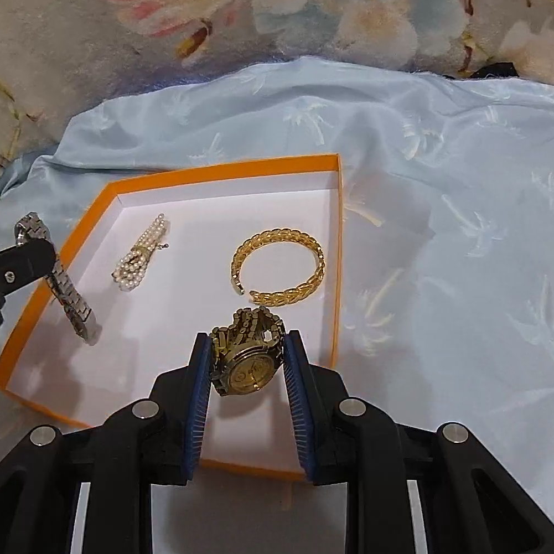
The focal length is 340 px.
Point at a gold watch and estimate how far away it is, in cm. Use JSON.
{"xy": [247, 358], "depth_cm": 11.5}
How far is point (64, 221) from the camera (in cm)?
33.3
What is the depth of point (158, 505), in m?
0.131
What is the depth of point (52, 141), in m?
0.429
